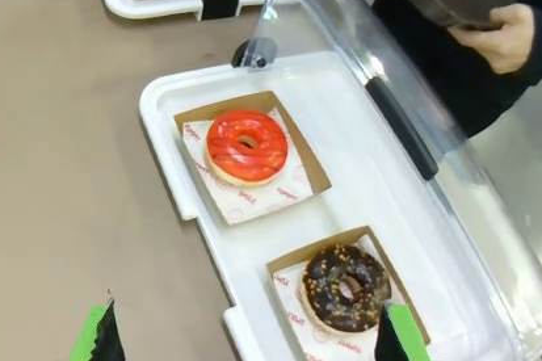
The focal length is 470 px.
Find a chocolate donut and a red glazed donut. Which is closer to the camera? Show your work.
Chocolate donut: pixel (344, 288), depth: about 44.9 cm
Red glazed donut: pixel (244, 141), depth: about 51.1 cm
Compare the depths: 44.9 < 51.1
Closer: chocolate donut
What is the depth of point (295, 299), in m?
0.45
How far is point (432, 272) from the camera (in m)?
0.51
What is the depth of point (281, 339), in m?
0.44
